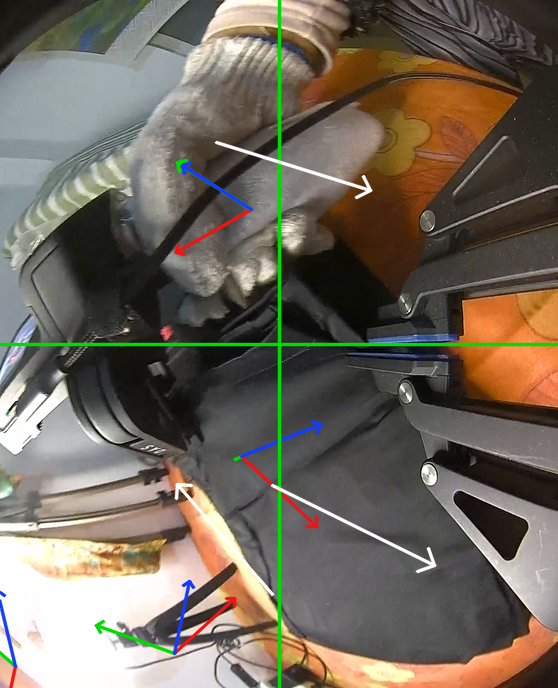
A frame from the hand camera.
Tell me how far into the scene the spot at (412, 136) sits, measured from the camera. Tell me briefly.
Roughly 0.123 meters from the viewpoint.
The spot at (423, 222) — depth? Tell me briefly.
It's 0.068 meters away.
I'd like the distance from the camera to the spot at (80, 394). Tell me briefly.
Depth: 0.074 meters.
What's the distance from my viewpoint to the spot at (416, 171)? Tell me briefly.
I'd estimate 0.126 meters.
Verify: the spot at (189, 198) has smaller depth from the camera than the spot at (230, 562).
yes
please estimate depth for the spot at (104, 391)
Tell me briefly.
About 0.079 meters from the camera.
